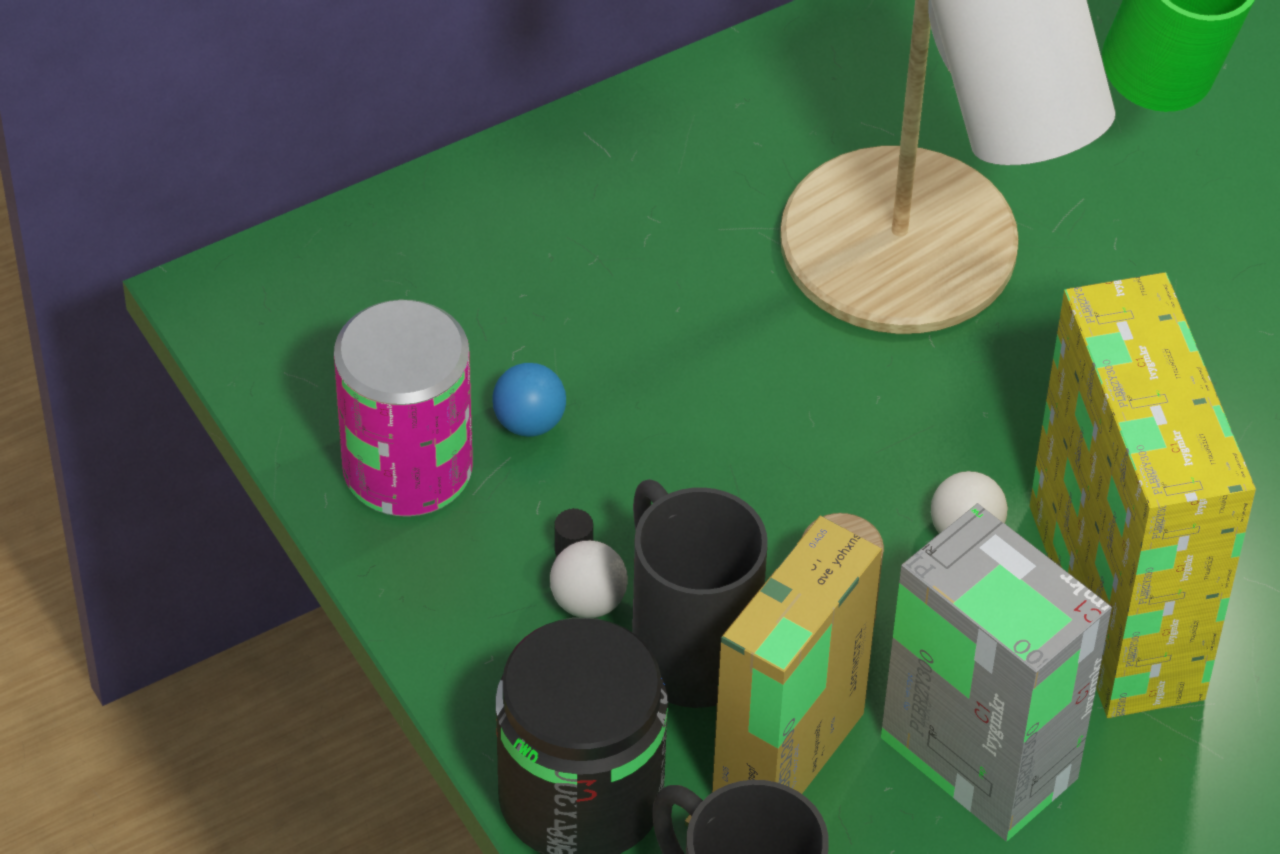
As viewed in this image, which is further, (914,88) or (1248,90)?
(1248,90)

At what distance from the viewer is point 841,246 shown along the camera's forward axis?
2.245 metres

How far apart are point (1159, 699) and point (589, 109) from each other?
542 mm

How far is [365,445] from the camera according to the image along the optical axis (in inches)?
82.17

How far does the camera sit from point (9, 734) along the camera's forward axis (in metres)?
2.796

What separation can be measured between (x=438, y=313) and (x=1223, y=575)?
453 mm

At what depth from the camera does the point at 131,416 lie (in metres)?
2.584

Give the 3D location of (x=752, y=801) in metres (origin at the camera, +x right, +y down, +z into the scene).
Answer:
(0.057, 0.189, 1.904)

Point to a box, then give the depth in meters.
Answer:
[993,670], 1.911 meters

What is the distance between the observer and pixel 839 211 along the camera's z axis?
2262mm

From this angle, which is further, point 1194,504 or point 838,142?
point 838,142

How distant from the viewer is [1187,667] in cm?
203.3

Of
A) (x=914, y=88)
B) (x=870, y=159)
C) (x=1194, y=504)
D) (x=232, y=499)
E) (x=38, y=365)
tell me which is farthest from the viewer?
(x=232, y=499)

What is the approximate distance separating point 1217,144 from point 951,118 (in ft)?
0.537

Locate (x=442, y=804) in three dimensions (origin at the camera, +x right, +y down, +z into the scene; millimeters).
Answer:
(-145, 277, 2765)

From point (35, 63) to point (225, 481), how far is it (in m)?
0.486

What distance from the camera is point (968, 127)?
196.9 cm

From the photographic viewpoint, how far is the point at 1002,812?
1990 millimetres

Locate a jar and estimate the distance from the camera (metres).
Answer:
(580, 738), 1.911 metres
